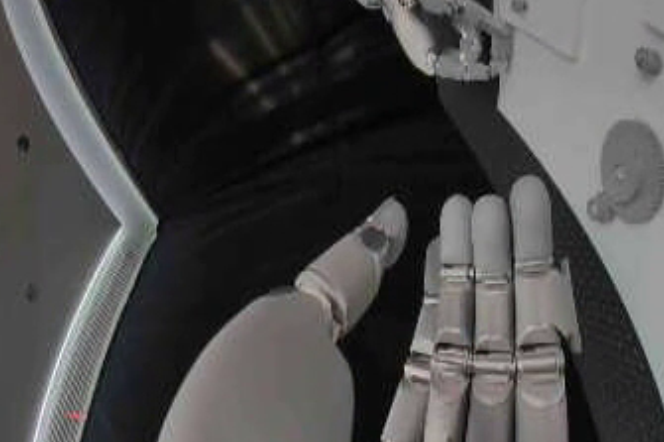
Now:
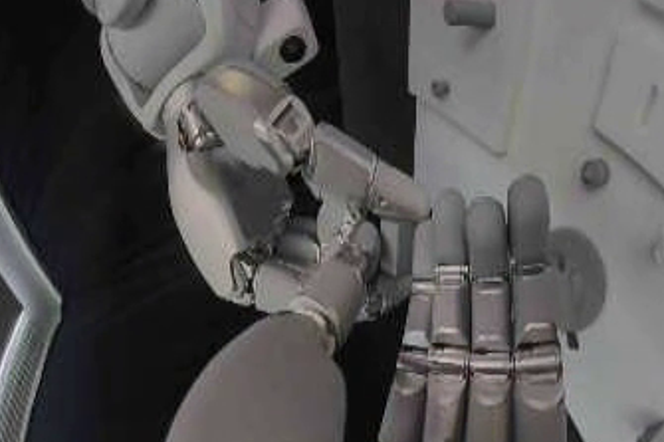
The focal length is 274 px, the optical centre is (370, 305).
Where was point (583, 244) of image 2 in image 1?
[644, 131]
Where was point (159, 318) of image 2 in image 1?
[248, 235]
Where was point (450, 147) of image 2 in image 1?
[532, 61]
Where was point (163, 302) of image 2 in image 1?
[252, 222]
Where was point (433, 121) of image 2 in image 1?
[515, 35]
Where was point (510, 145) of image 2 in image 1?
[580, 50]
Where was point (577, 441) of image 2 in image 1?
[638, 355]
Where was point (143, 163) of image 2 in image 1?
[237, 96]
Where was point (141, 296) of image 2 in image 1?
[232, 216]
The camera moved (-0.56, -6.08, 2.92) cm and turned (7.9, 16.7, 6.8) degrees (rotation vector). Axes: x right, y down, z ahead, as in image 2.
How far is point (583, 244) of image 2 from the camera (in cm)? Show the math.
Match in image 1: (644, 131)
Lens distortion: too large to triangulate
Depth by eye ≈ 14.2 cm
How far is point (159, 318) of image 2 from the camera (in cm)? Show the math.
Match in image 1: (248, 235)
Lens distortion: too large to triangulate
Depth by eye ≈ 91.1 cm
